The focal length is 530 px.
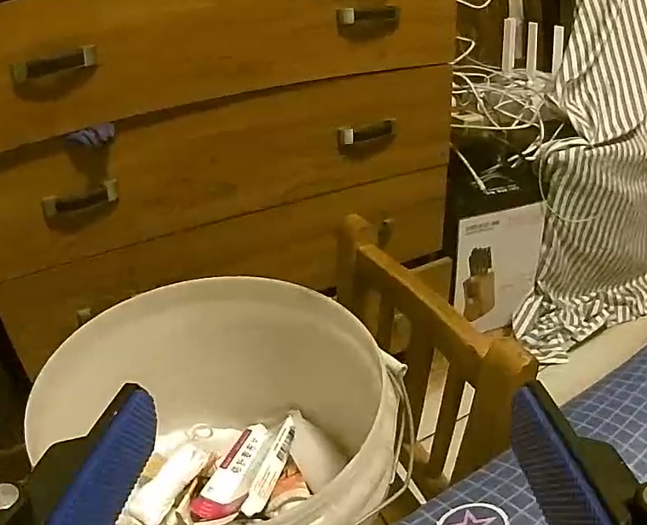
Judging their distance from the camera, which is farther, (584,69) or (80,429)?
(584,69)

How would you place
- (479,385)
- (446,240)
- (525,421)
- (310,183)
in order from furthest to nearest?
(446,240), (310,183), (479,385), (525,421)

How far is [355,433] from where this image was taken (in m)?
0.379

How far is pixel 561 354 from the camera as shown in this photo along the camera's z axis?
1.013m

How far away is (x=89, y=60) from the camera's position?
51.9 centimetres

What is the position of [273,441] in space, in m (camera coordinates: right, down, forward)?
(-0.042, 0.150, 0.422)

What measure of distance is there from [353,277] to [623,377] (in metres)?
0.251

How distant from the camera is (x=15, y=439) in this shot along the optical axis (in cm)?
76.2

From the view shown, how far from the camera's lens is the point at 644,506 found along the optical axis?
0.219 ft

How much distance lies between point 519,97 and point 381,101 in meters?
0.427

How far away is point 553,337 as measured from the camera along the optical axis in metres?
1.035

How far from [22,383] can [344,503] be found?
27.63 inches

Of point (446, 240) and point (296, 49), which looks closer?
point (296, 49)

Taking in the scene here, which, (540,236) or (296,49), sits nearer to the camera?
(296,49)

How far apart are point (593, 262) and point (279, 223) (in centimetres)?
72.0

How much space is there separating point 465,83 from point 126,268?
74.7cm

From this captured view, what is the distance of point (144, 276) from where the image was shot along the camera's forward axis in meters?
0.699

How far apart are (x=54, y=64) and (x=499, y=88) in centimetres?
88.3

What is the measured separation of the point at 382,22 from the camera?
2.217 feet

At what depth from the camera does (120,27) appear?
52.2 cm

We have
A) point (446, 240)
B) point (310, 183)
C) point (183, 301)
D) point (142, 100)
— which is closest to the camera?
point (183, 301)

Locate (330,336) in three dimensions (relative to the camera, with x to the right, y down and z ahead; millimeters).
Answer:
(5, 54, 384)

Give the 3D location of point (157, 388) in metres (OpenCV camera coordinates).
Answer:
(-0.138, 0.105, 0.413)
